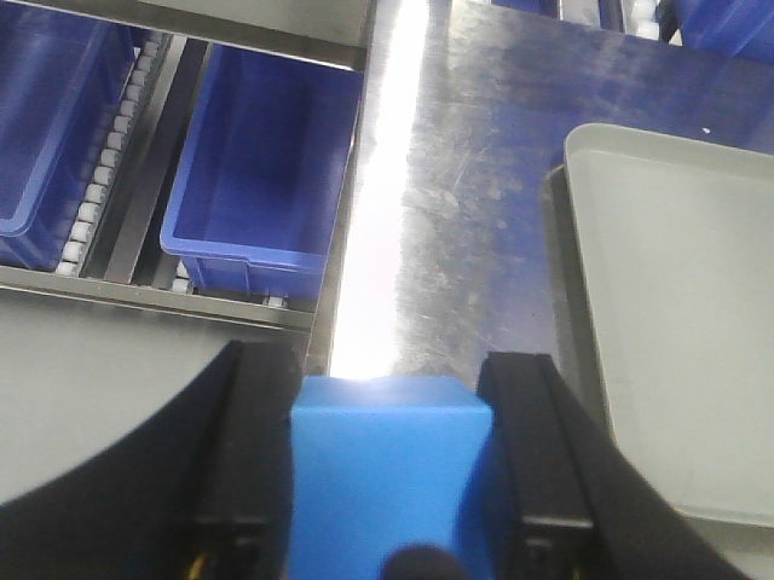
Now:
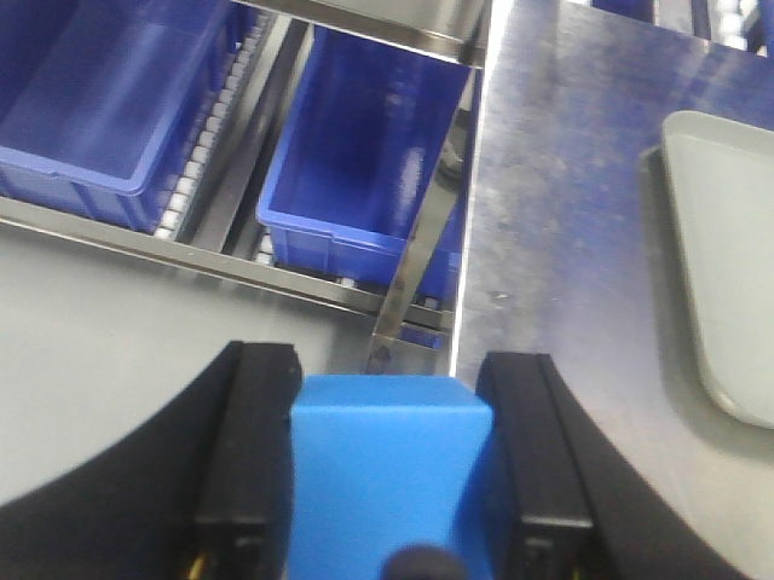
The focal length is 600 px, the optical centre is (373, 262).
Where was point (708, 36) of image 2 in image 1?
[618, 25]
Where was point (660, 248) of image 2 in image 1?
[567, 292]
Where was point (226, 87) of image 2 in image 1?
[127, 98]
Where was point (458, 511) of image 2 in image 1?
moved
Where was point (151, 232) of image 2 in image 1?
[52, 268]
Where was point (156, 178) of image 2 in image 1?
[48, 209]
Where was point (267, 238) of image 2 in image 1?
[181, 264]
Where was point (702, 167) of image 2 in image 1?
[611, 187]
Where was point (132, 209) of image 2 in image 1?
[23, 248]
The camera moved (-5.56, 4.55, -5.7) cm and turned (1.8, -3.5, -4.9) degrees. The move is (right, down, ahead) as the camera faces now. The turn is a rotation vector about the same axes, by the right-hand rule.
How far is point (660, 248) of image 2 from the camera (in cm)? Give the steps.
Same point in image 1: (567, 292)
Lens distortion: small
With the camera's turn undone = (567, 292) rotated by (-1.8, 3.5, 4.9) degrees = (605, 330)
Disparity in y = 330 - 248 = 82 px
Pixels from centre = 330 - 262 = 68 px
Depth = (focal length × move down - pixels from centre × move ahead) / disparity = (600 × 4.55 - 68 × (-5.7)) / 82 = (2730 - (-387.6)) / 82 = 3117.6 / 82 = 38.0 cm
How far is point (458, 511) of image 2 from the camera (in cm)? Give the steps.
Same point in image 1: it moved, so can't triangulate
Depth ≈ 10.1 cm
